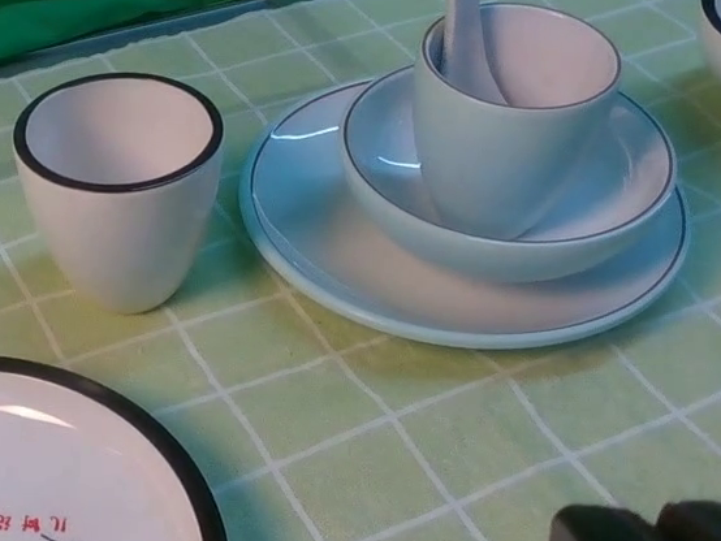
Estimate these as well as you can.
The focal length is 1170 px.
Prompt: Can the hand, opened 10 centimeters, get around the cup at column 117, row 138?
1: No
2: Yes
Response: 2

